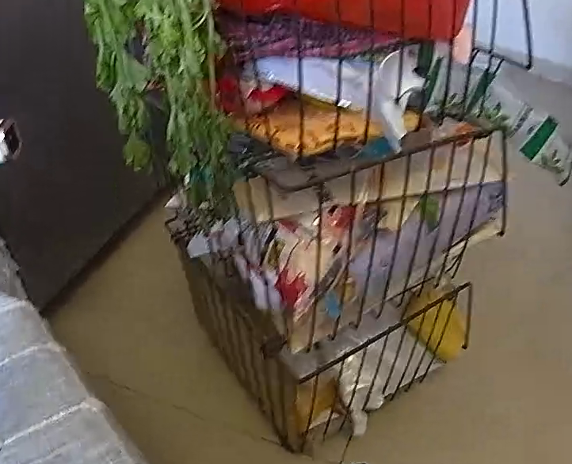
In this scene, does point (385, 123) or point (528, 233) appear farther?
point (528, 233)

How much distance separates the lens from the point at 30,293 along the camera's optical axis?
0.687 metres

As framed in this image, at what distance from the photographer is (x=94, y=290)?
2.717 ft

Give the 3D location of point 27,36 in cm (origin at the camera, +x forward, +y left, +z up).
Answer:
(60.5, 34.6, 30.7)

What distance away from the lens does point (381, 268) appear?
430 mm

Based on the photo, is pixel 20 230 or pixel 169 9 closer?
pixel 169 9

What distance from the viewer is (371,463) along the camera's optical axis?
56.7cm

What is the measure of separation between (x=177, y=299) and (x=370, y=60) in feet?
1.915

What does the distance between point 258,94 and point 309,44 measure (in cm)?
5.3

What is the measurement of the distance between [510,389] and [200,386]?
47.2 centimetres

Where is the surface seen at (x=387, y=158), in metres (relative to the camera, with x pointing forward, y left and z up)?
(0.340, -0.074, 0.053)

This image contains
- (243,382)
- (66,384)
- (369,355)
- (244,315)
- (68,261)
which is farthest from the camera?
(68,261)

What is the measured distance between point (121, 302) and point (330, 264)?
0.530m

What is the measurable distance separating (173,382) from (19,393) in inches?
16.21

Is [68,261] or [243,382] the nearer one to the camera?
[243,382]

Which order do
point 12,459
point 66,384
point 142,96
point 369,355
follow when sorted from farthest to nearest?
point 369,355 > point 142,96 > point 66,384 > point 12,459

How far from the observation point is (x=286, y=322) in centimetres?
42.1

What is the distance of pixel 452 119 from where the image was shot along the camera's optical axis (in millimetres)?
393

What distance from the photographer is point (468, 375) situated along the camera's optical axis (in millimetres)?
682

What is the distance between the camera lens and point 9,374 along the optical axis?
0.281 metres

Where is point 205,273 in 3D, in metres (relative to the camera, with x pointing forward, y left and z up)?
(0.535, 0.089, -0.046)

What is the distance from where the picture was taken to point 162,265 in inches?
34.82

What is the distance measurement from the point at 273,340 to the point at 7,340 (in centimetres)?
23.6
